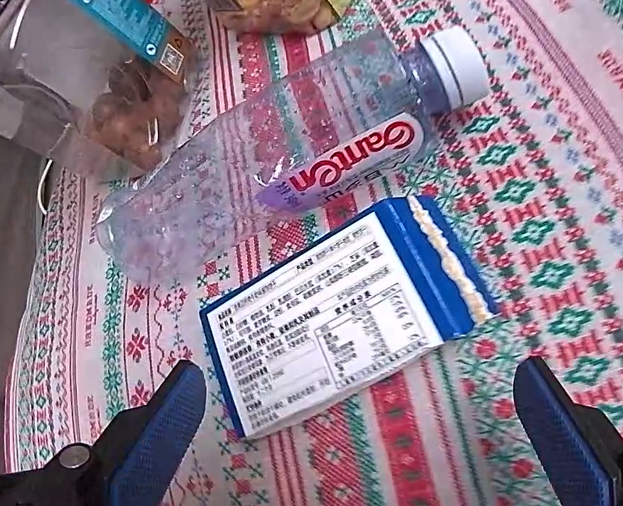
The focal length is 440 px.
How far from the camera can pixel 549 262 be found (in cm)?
13.8

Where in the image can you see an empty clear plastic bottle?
(290,149)

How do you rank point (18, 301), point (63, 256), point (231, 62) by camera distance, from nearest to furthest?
point (231, 62) → point (63, 256) → point (18, 301)

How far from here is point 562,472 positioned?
0.07 metres

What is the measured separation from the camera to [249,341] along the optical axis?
16.4cm

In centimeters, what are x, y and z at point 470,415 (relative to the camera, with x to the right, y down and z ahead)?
(5.3, 5.6, 13.4)

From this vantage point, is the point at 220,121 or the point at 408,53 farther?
the point at 220,121

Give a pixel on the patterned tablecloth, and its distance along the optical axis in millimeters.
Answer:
(618,206), 130 millimeters

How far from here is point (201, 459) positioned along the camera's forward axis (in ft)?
0.57

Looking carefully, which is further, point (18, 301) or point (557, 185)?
point (18, 301)

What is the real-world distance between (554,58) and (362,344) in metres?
0.15

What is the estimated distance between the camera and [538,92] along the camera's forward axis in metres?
0.16

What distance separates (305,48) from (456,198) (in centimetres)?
13.0

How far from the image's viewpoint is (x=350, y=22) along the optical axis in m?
0.22

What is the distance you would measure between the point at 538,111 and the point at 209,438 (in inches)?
7.76

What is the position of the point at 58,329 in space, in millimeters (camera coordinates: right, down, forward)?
(-178, 53, 266)

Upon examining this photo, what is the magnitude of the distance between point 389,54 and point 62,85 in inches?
6.60

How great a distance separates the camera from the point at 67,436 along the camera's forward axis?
22.6 cm

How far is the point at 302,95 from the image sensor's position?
0.523 ft
